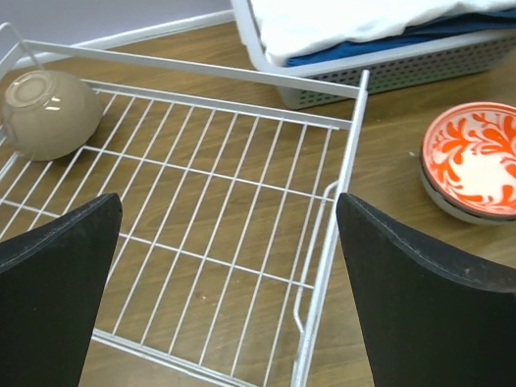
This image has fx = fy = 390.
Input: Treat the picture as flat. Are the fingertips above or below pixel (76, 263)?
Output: above
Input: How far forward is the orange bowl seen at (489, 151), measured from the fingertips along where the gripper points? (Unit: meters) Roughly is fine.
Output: 0.17 meters
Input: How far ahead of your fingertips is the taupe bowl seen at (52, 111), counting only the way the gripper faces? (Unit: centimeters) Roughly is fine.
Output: 21 centimeters
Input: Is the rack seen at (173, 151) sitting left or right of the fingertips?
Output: left
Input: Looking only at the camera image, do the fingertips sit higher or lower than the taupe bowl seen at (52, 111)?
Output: lower
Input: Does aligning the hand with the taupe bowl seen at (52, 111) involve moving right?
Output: no
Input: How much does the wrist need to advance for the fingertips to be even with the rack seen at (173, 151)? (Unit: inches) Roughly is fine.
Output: 9 inches
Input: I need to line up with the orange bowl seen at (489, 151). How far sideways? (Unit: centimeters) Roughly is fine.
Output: right by 25 centimeters
